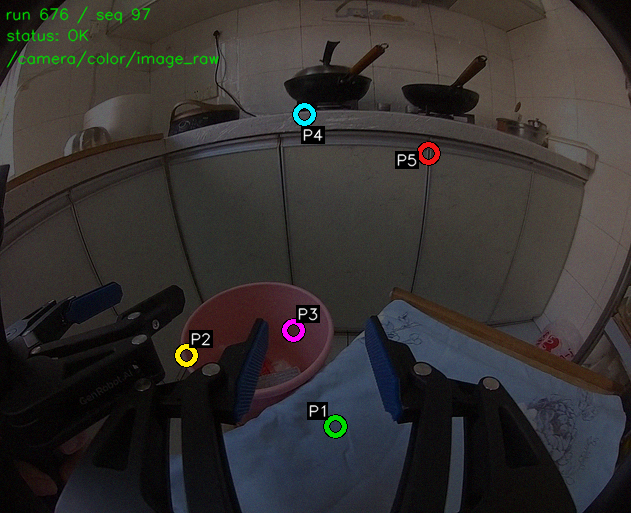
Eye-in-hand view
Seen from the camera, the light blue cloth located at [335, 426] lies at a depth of 21.0 cm.
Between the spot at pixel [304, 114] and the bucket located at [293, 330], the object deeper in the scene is the spot at pixel [304, 114].
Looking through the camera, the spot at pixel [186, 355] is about 27.7 cm away.
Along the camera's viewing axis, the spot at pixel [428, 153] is 55.2 cm out.
